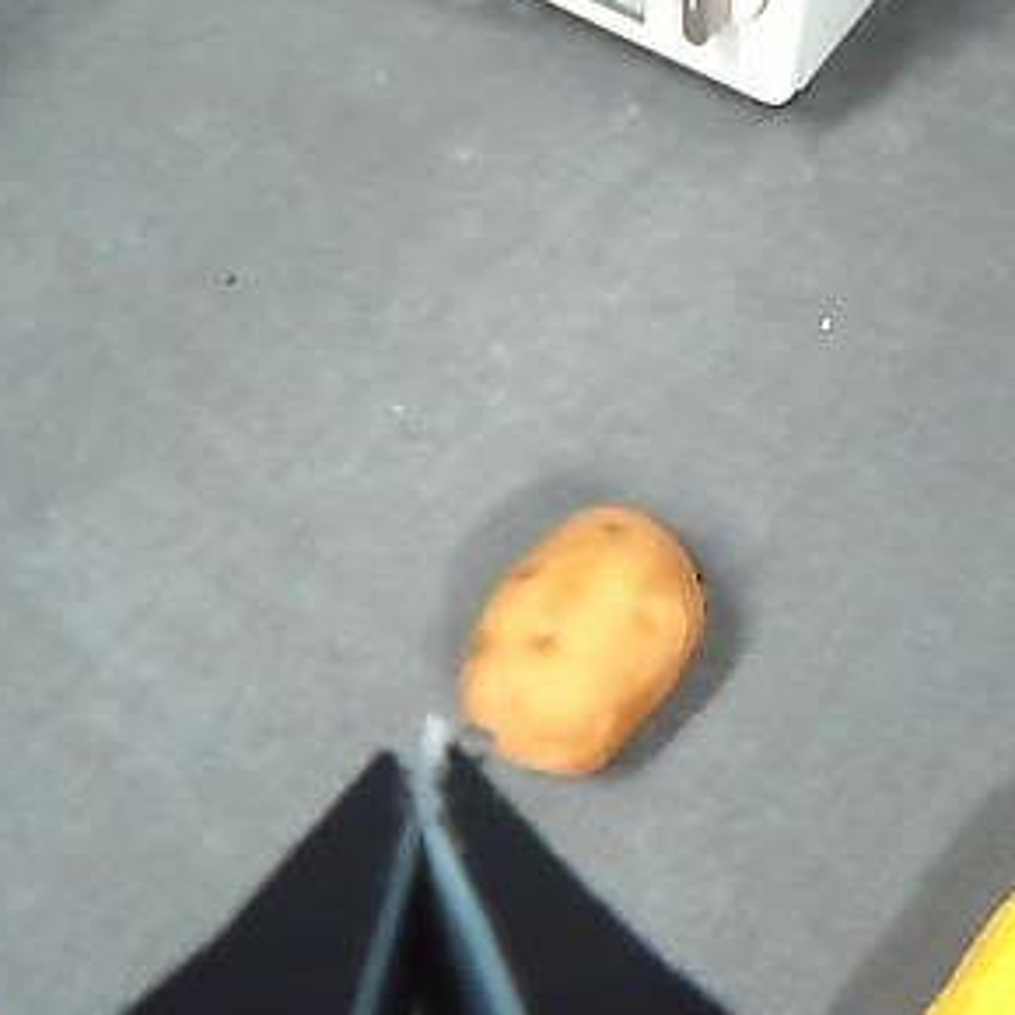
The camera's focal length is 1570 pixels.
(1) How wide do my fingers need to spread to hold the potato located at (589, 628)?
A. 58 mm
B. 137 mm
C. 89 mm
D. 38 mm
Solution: A.
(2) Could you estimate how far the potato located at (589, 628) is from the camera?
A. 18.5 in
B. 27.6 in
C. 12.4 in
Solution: A.
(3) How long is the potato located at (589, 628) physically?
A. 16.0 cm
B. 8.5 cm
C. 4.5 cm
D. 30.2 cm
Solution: B.
